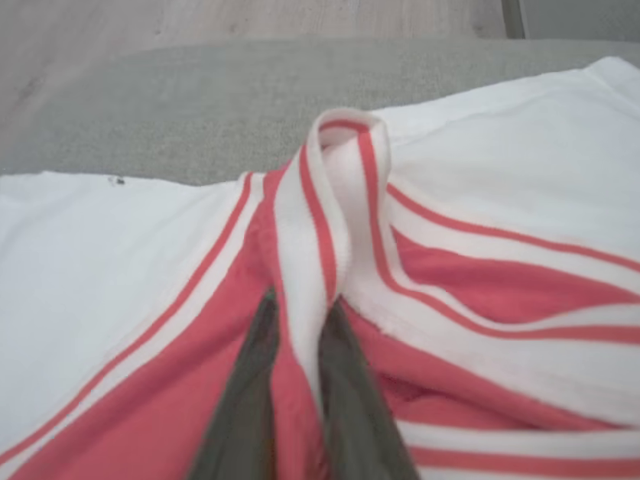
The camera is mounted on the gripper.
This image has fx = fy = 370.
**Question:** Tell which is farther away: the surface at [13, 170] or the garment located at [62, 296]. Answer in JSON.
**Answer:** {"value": "surface at [13, 170]"}

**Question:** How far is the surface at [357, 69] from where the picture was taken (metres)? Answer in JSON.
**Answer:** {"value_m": 0.195}

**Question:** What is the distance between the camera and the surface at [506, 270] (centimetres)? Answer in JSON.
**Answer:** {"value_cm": 11.4}

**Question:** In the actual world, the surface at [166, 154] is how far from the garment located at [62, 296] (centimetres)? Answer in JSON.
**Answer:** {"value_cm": 7.5}

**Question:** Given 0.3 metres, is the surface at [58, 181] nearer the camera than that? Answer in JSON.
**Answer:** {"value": true}

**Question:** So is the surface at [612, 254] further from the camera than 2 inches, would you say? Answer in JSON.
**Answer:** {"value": true}

